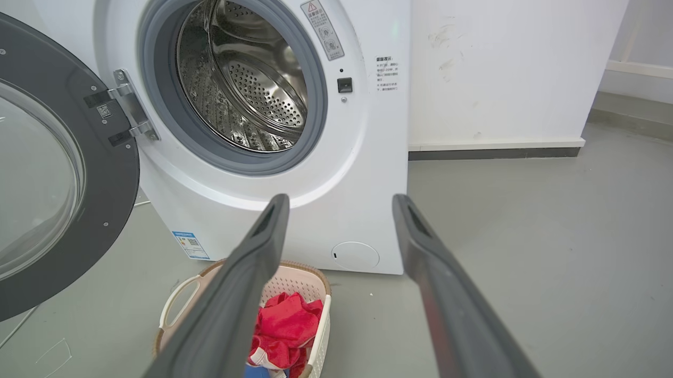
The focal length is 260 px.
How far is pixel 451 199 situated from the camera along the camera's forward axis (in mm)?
901

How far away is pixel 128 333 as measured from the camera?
63.3cm

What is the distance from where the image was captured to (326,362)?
53.8 cm

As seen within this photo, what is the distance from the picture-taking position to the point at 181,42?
0.494 meters

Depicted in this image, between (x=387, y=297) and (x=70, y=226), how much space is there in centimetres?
64.5

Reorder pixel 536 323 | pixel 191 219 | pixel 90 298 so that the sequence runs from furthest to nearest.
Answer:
pixel 90 298 → pixel 191 219 → pixel 536 323

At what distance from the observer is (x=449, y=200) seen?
89.3 centimetres

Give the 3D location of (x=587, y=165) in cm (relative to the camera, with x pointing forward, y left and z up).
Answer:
(93.5, -92.2, 8.6)

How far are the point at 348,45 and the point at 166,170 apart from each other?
18.44 inches

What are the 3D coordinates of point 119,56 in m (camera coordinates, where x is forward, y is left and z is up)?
(0.450, 0.386, 0.236)

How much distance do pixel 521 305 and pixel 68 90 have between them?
0.961 meters

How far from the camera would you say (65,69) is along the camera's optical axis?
393mm

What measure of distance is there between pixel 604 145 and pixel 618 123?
0.228 metres

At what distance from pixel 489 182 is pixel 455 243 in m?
0.339

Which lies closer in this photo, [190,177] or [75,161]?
[75,161]

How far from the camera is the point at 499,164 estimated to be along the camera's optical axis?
1.022 metres

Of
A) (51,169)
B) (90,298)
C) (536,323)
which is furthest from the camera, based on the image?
(90,298)

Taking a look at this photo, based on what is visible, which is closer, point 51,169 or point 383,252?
point 51,169

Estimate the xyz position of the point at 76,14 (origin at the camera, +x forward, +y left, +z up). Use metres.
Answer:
(0.398, 0.424, 0.286)

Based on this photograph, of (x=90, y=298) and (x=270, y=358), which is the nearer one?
(x=270, y=358)

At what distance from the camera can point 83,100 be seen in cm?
42.0

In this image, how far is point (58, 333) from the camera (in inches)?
25.65

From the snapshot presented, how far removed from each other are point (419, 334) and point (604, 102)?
4.649ft
